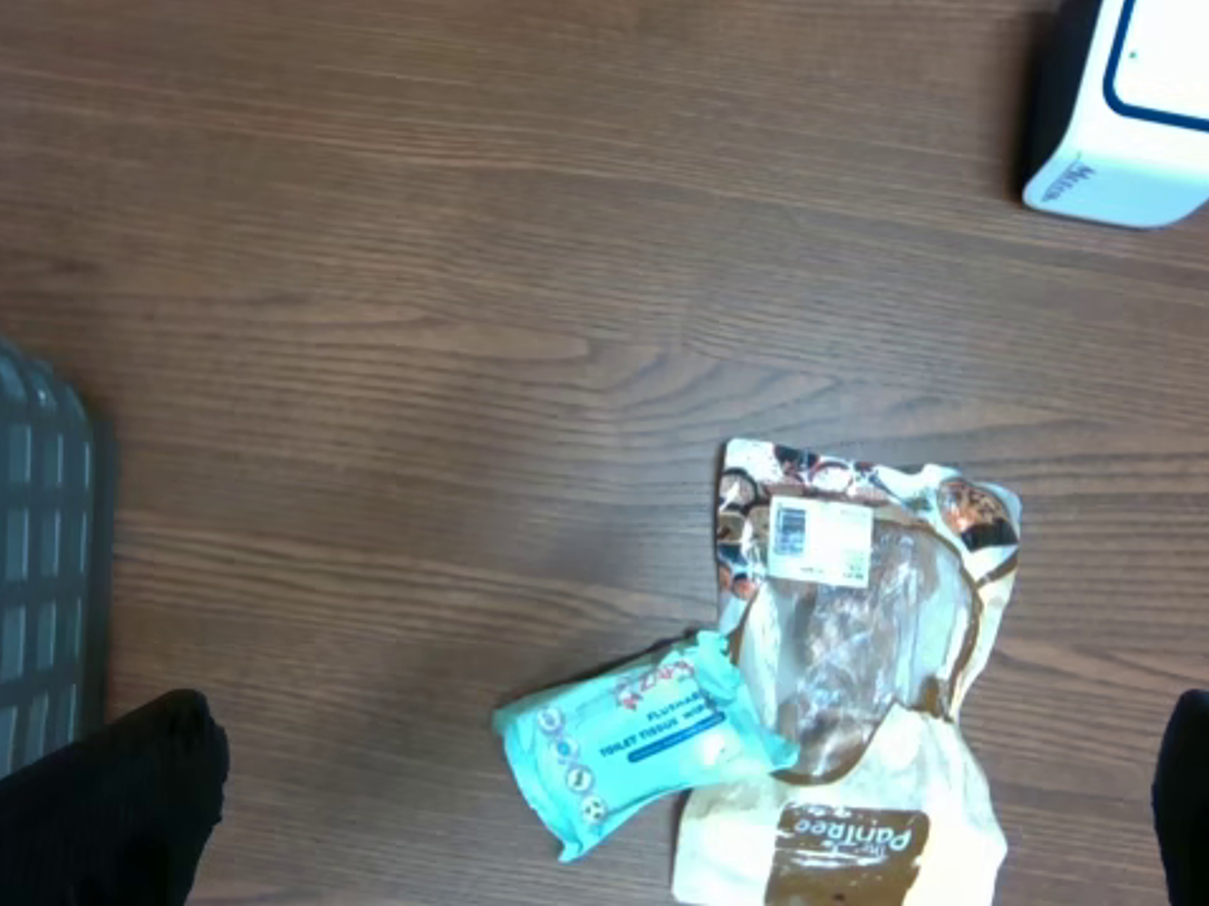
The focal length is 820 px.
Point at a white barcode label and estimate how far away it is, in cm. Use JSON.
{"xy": [821, 541], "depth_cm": 39.9}
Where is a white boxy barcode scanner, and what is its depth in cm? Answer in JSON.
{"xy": [1152, 89], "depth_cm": 38.3}
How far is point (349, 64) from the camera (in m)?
0.430
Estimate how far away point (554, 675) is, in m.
0.405
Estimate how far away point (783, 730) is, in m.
0.393
